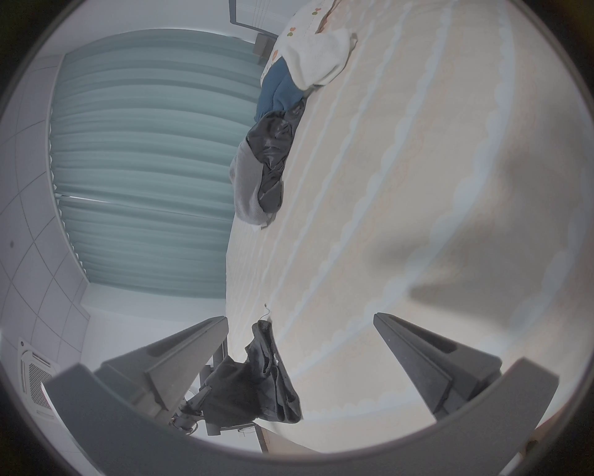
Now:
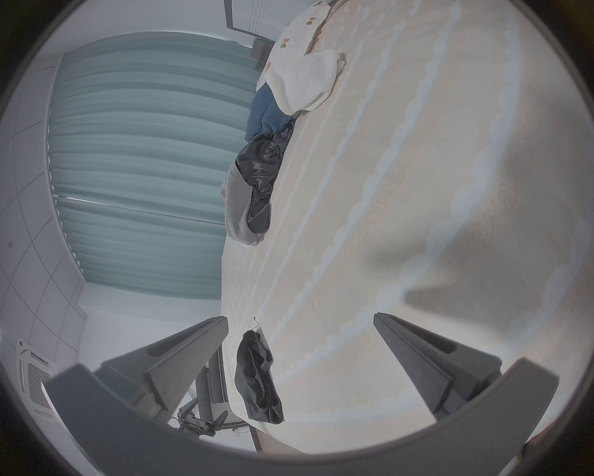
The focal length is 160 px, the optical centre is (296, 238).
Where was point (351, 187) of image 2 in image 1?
[381, 134]
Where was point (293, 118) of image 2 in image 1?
[305, 96]
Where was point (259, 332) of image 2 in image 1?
[270, 322]
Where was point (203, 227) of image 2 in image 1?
[207, 223]
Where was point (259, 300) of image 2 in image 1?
[271, 284]
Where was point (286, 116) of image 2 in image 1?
[299, 93]
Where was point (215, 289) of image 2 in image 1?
[218, 288]
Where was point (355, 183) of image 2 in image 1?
[385, 130]
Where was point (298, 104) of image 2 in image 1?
[312, 78]
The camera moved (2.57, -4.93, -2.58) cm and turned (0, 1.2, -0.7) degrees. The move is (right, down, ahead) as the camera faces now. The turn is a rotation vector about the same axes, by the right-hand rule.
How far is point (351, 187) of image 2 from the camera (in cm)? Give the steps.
In image 1: (381, 134)
Lens distortion: too large to triangulate
Depth by eye ≈ 16.0 cm
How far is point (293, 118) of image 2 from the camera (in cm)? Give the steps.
In image 1: (305, 96)
Lens distortion: too large to triangulate
Depth by eye ≈ 32.8 cm
